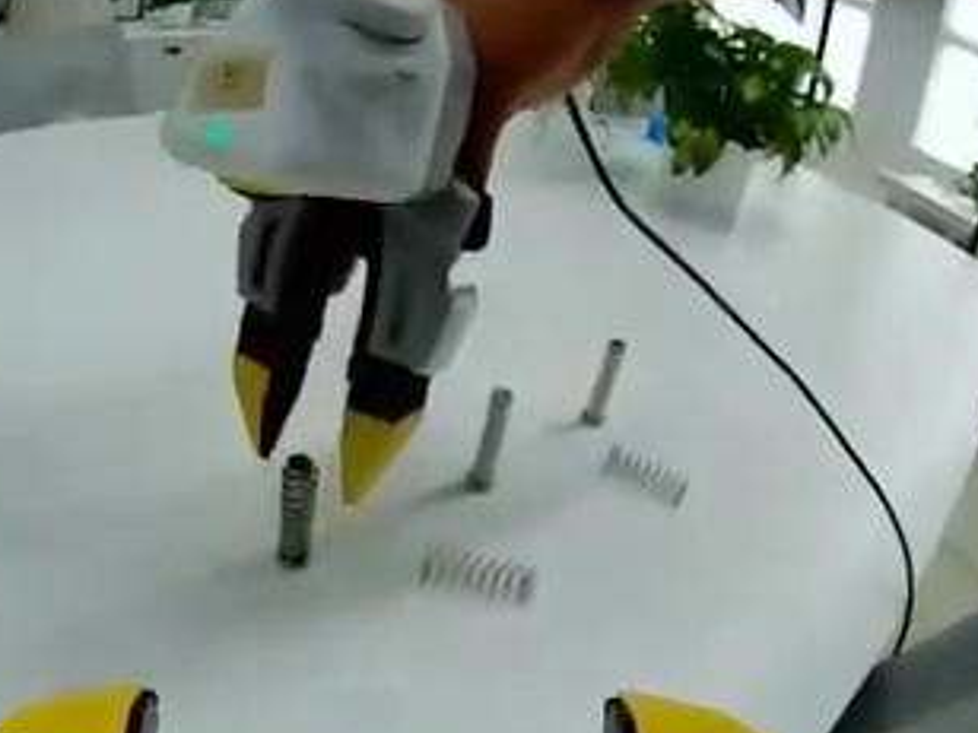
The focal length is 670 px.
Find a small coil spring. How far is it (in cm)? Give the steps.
Position in the image: (455, 569)
Opposite edges: (423, 561), (534, 589)
Apparent size = √((534 − 423)² + (589 − 561)²) = 114 px
True size ≈ 5.4 cm
Depth = focal length × true size / apparent size = 670 × 5.4 / 114 = 31.7 cm
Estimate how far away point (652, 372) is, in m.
0.488
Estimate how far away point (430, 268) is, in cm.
21.7
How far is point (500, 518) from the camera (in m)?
0.341
